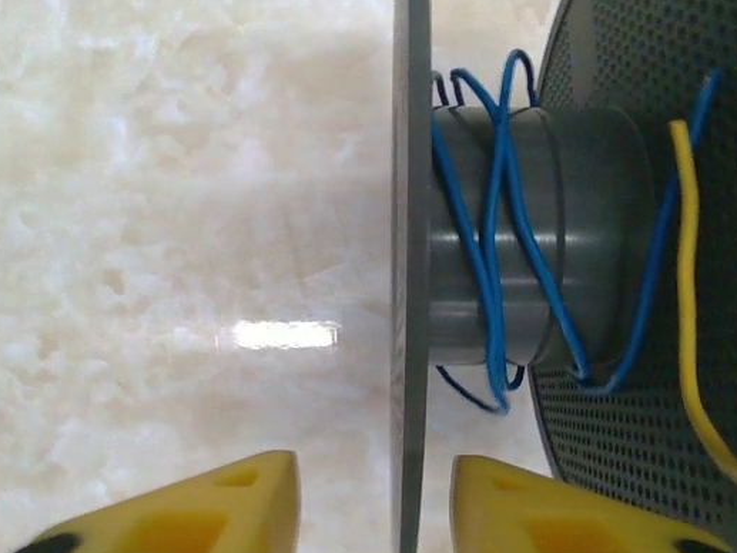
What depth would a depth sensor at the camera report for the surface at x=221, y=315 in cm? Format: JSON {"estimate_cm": 28.3}
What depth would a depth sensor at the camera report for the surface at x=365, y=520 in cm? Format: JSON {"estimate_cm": 27.9}
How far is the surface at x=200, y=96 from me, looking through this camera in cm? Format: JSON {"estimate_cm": 28.6}
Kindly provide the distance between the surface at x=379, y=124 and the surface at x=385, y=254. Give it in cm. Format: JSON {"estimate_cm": 6.5}
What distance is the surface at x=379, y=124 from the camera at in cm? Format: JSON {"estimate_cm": 28.3}
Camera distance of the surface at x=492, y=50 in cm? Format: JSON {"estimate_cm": 28.2}
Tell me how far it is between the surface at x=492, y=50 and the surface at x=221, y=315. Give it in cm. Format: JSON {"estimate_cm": 19.1}
